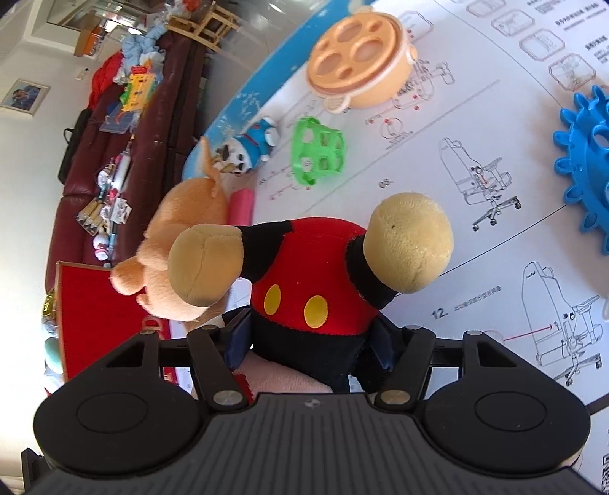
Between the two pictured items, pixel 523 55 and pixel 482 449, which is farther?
pixel 523 55

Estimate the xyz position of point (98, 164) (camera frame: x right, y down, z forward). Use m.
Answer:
(-1.552, -0.584, 1.564)

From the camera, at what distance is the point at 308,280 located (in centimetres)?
11.2

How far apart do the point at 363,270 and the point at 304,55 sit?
1.166 ft

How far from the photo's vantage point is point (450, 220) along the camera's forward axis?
0.180 meters

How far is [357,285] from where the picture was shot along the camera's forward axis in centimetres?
10.9

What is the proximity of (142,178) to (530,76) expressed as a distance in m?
1.493

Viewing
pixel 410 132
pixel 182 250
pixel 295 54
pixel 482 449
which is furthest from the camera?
pixel 295 54

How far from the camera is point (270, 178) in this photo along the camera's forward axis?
1.057 feet

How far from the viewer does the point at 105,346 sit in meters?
0.338

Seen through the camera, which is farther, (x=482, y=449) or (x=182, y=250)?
(x=182, y=250)

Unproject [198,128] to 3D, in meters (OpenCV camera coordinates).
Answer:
(-0.806, -0.818, 1.759)

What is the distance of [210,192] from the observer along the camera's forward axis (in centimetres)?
30.8

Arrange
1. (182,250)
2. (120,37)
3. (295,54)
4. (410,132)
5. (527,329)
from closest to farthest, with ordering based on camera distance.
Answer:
(182,250)
(527,329)
(410,132)
(295,54)
(120,37)

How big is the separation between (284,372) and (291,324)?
0.068 feet

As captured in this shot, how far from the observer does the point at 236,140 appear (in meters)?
0.308

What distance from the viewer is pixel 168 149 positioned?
1.369 metres

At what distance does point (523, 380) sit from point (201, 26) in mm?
2785

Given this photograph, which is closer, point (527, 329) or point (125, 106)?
point (527, 329)

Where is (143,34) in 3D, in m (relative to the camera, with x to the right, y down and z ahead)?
(-1.561, -1.931, 1.712)

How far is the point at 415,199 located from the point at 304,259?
0.164 ft

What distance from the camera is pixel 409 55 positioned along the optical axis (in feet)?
0.605

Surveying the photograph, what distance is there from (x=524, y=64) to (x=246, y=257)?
245mm
